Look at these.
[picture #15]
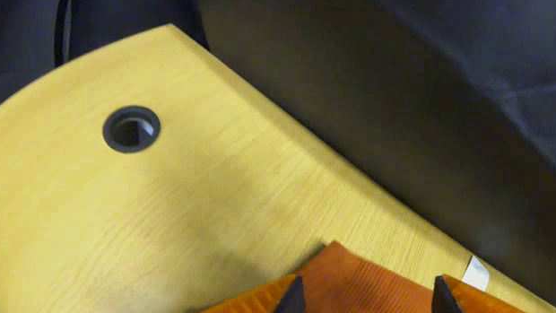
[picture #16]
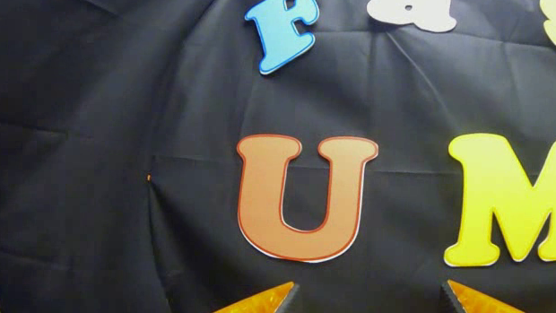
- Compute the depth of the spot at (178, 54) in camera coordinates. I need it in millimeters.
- I'd estimate 786 mm.
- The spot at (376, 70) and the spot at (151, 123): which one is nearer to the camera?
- The spot at (376, 70) is in front.
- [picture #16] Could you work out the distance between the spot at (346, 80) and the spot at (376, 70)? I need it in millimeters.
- 76 mm
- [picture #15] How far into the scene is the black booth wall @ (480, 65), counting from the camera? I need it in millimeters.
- It's about 139 mm away.
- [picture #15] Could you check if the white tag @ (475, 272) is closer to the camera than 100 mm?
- no
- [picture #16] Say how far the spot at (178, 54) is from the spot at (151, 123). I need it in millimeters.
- About 241 mm.
